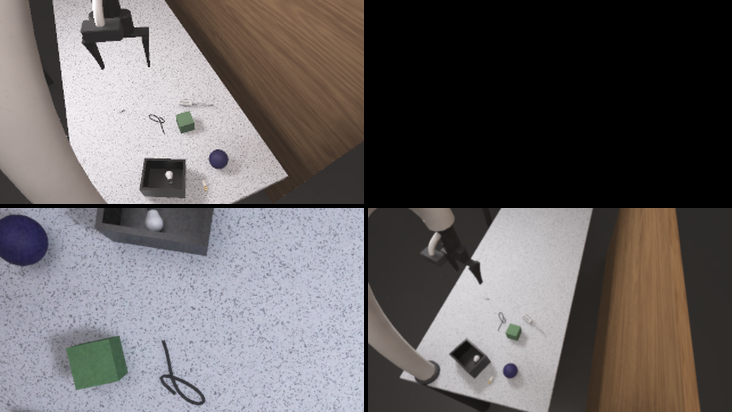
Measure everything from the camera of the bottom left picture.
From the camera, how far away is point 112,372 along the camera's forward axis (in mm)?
388

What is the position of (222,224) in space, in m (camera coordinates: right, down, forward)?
(0.051, -0.106, 0.426)

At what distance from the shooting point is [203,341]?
429mm

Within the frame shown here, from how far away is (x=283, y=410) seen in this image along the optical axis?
42.3cm

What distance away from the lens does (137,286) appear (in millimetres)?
434

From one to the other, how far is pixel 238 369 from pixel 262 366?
0.098 feet

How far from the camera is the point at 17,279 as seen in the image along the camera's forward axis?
44.3cm

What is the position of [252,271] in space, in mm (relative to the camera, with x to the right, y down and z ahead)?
(88, -49, 424)

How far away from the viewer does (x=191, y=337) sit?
43.0 cm

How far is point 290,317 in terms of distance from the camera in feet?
1.382

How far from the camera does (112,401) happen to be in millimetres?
437

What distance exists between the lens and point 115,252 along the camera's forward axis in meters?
0.435

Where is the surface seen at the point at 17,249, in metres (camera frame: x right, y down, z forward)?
(-0.174, -0.064, 0.389)
